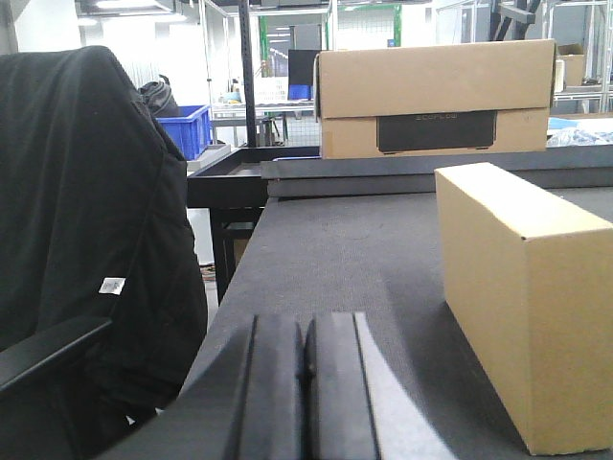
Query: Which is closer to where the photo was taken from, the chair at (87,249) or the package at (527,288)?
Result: the package
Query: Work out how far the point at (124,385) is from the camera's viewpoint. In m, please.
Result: 0.868 m
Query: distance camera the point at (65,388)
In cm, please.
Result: 73.4 cm
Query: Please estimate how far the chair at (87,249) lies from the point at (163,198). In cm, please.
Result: 16.5 cm
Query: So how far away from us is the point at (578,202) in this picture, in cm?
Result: 87.1 cm
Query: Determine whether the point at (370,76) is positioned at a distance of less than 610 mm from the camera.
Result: no
